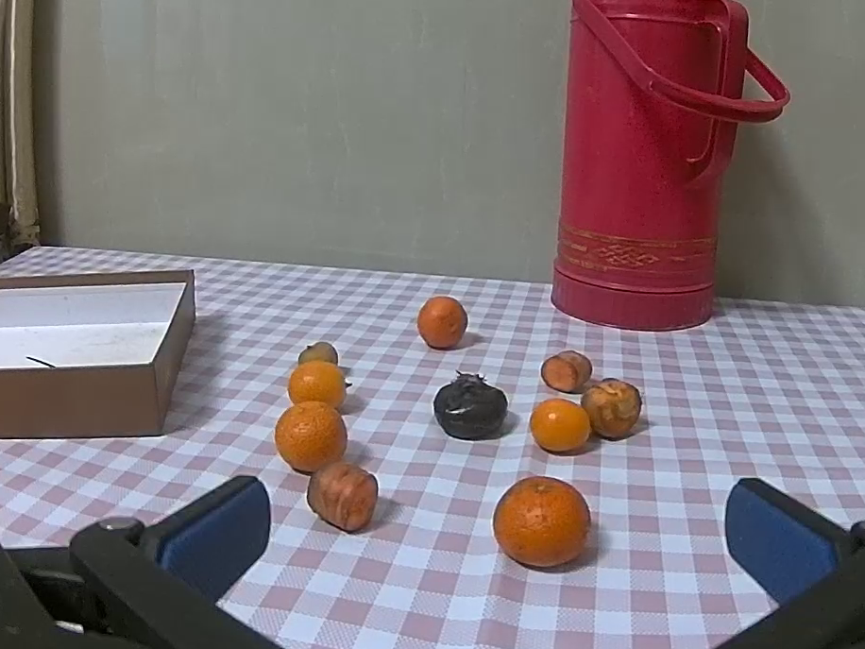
The brownish fruit at (341, 491) measures 3.3 centimetres across.
The estimated width of the dark round fruit at (467, 406) is 4.2 centimetres.
Checking the red flask against the brownish fruit at (341, 491), the farther from the camera turns out to be the red flask.
